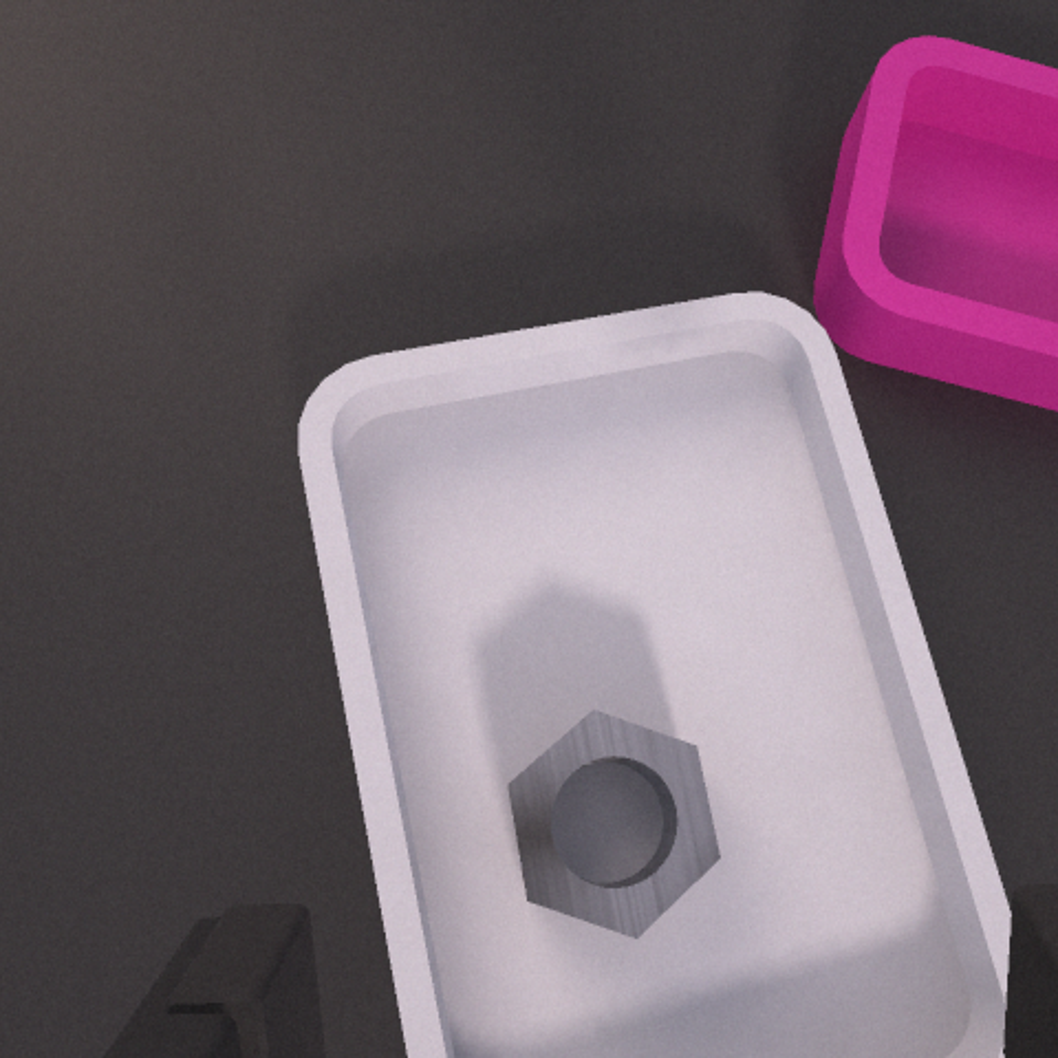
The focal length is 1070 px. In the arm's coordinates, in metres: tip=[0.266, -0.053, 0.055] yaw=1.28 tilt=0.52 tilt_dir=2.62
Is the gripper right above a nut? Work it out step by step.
Nut: at (677, 838)
Spot straight below the gripper: (605, 923)
Error right in the image ≈ 0.013 m
Error up in the image ≈ 0.013 m
Image right, in the arm's axes = (cos(yaw), sin(yaw)) = (cos(1.28), sin(1.28)) = (0.287, 0.958)
Image up, in the arm's axes = (-sin(yaw), cos(yaw)) = (-0.958, 0.287)
Move = error right · image right + error up · image up = 0.013 · (0.287, 0.958) + 0.013 · (-0.958, 0.287) = (-0.009, 0.016) m
New position = tip + move = (0.266, -0.053) + (-0.009, 0.016) = (0.257, -0.037) m
Distance to move = √((-0.009)² + 0.016²) = 0.018 m
Lined up (within 0.02 m)? 0.018 < 0.02, so yes
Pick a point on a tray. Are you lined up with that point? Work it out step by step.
Tray: at (675, 607)
Spot straight below the gripper: (605, 923)
Error right in the image ≈ 0.016 m
Error up in the image ≈ 0.055 m
Image right, in the arm's axes = (cos(yaw), sin(yaw)) = (cos(1.28), sin(1.28)) = (0.287, 0.958)
Image up, in the arm's axes = (-sin(yaw), cos(yaw)) = (-0.958, 0.287)
Move = error right · image right + error up · image up = 0.016 · (0.287, 0.958) + 0.055 · (-0.958, 0.287) = (-0.048, 0.031) m
New position = tip + move = (0.266, -0.053) + (-0.048, 0.031) = (0.218, -0.022) m
Distance to move = √((-0.048)² + 0.031²) = 0.057 m
Lined up (within 0.02 m)? 0.057 ≥ 0.02, so no
